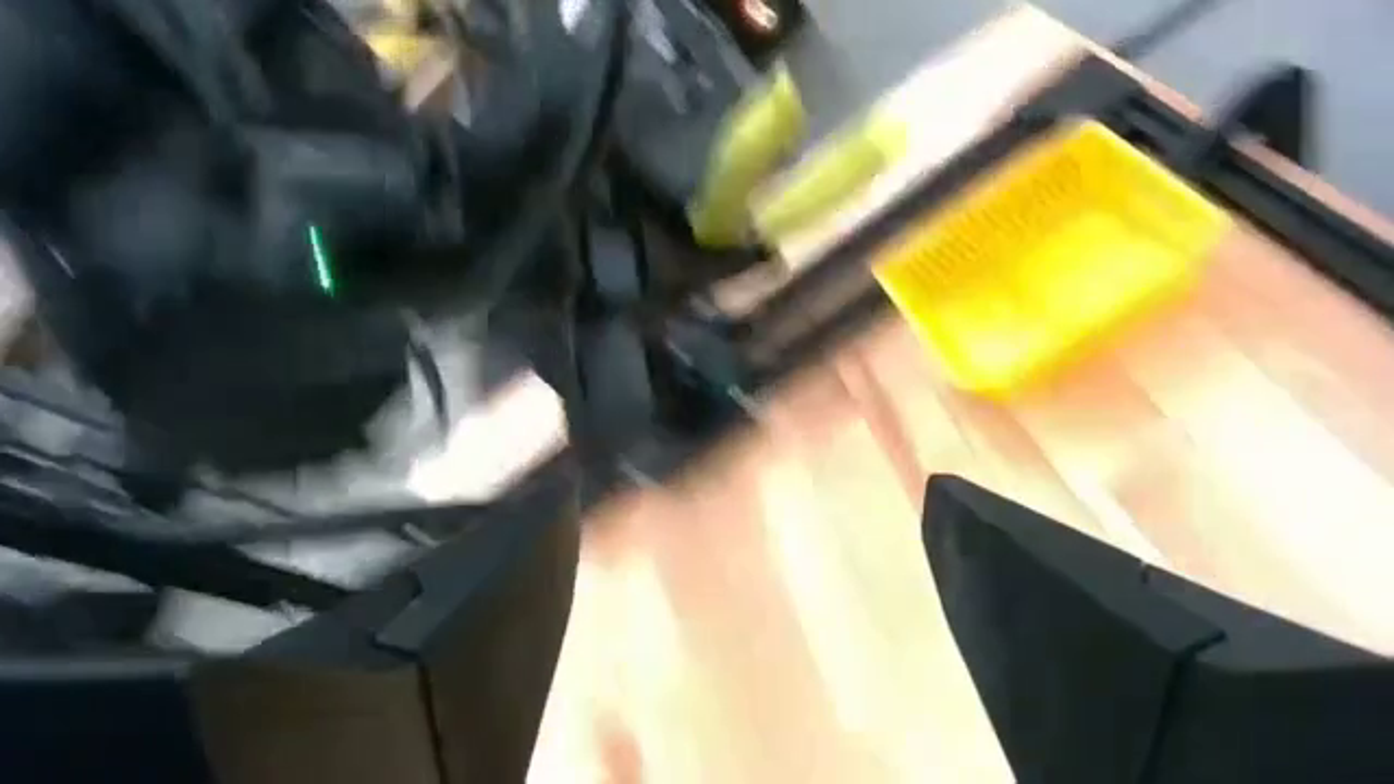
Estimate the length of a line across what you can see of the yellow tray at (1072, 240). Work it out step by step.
Real span: about 12.4 cm
Edges: (998, 169), (1113, 333)
Span in pixels = sqrt((1113 - 998)^2 + (333 - 169)^2) = 200 px
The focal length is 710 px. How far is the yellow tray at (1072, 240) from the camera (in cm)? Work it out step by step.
Distance = focal length * real span / span in pixels = 710 * 12.4 / 200 = 44.0 cm
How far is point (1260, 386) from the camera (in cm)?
35.8
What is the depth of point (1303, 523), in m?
0.323
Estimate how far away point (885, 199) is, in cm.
57.0
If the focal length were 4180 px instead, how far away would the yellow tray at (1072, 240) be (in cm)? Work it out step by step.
Distance = focal length * real span / span in pixels = 4180 * 12.4 / 200 = 259.2 cm
